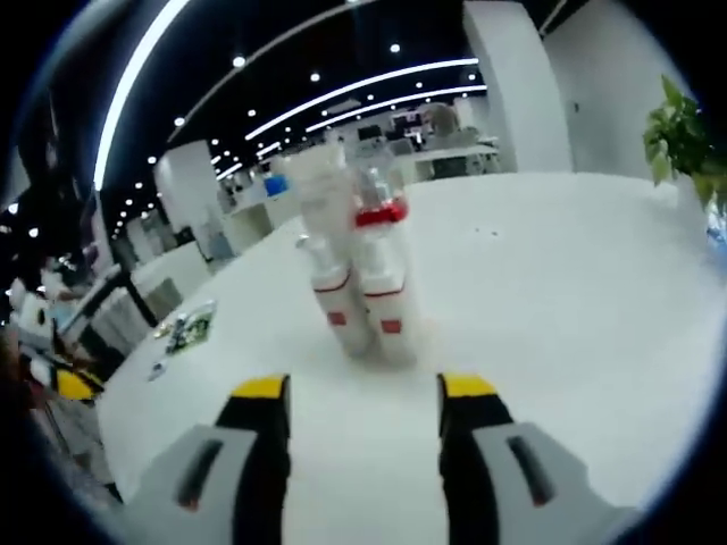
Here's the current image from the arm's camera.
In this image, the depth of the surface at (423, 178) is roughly 2.31 metres.
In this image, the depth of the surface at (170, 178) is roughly 3.12 metres.
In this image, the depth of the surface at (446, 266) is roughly 0.31 metres.
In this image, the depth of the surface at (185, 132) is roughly 2.99 metres.
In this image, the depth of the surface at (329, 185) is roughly 0.17 metres.
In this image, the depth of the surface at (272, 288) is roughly 0.41 metres.
